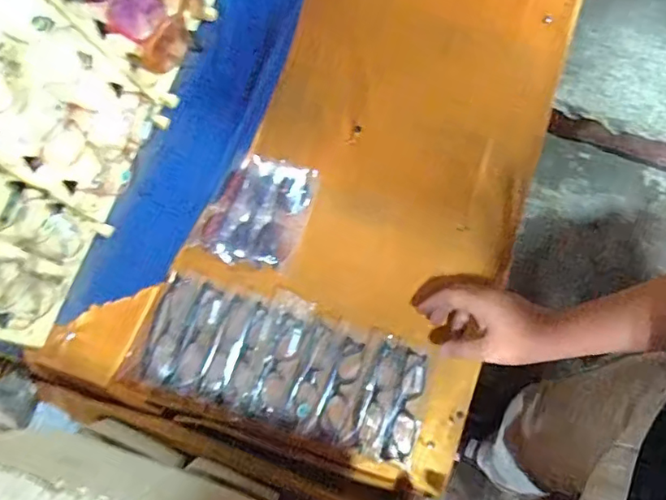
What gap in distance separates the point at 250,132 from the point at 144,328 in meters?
0.311

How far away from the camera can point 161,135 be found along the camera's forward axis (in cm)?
71.2

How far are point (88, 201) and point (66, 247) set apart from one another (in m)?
0.059

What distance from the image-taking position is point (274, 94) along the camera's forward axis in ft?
2.532

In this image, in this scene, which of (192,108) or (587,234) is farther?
(587,234)

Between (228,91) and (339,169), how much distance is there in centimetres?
19.0

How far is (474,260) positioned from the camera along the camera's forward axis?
2.426 ft

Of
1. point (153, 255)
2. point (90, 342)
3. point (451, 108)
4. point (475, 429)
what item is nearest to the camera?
point (90, 342)

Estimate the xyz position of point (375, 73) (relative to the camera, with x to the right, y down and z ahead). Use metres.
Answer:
(0.063, -0.261, 0.799)

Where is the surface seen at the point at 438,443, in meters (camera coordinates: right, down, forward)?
(0.129, 0.238, 0.663)

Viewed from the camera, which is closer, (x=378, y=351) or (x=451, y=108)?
(x=378, y=351)

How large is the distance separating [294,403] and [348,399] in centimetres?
6.6

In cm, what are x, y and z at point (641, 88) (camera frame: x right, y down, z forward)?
(80.5, -42.3, 141.2)

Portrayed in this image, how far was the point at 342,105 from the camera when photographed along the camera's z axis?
2.565ft

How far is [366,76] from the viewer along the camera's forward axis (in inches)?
31.32

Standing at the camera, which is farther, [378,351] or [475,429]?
[475,429]

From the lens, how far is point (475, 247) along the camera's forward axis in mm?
747

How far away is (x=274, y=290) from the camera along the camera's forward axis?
0.699 meters

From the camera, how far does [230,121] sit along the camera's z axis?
76.1 centimetres

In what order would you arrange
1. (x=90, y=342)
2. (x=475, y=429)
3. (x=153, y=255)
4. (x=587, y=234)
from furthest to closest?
1. (x=587, y=234)
2. (x=475, y=429)
3. (x=153, y=255)
4. (x=90, y=342)

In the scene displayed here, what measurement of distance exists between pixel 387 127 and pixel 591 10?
101.5 centimetres

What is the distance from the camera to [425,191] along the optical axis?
77.5 cm

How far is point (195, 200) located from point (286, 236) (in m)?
0.135
